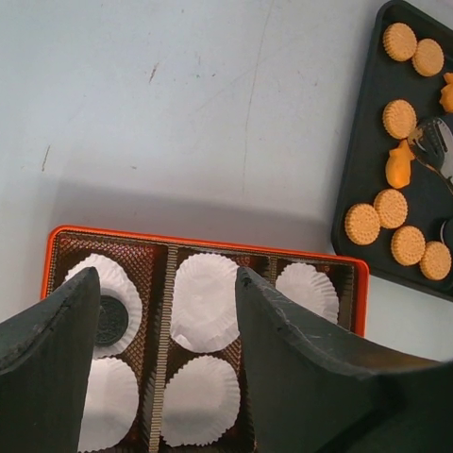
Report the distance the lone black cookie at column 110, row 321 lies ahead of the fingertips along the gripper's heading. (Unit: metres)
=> 0.090 metres forward.
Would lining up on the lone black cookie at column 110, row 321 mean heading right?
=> No.
